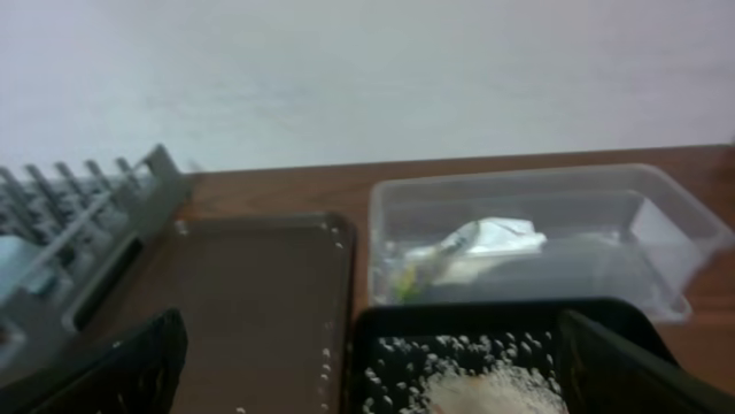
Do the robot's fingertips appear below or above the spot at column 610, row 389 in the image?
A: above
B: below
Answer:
A
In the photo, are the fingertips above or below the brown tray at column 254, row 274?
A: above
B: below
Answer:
B
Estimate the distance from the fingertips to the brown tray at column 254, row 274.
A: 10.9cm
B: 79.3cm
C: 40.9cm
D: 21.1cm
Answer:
C
